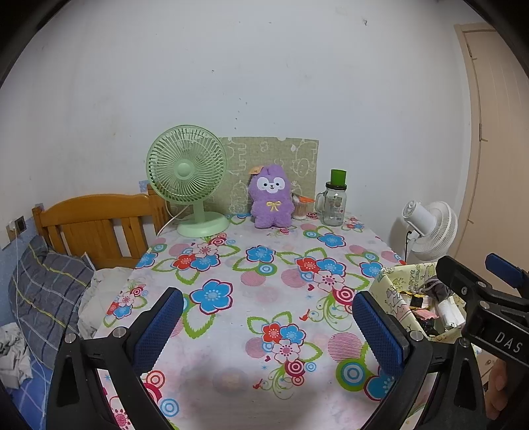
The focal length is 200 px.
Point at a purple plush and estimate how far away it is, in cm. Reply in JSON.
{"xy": [272, 208], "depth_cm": 62.5}
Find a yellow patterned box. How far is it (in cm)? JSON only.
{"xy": [405, 279], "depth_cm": 28.6}
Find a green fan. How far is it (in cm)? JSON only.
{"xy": [186, 158], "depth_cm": 44.6}
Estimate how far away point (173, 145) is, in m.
0.431
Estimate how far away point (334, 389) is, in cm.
19.7
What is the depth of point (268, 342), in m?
0.276
